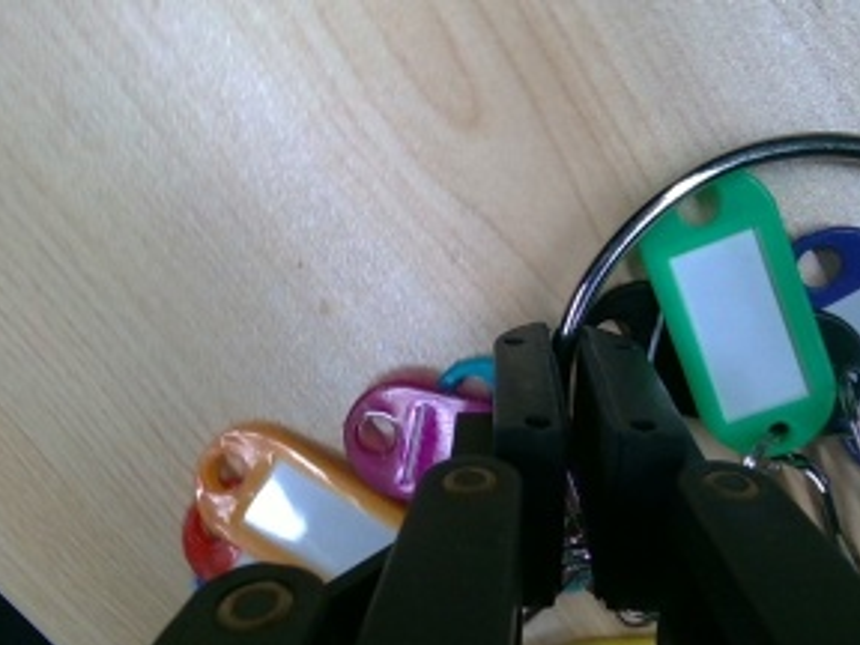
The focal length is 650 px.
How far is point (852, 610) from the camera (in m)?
0.053
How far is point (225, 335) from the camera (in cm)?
11.8
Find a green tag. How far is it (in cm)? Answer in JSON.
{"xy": [718, 261], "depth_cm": 10.6}
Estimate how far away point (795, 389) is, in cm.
10.7
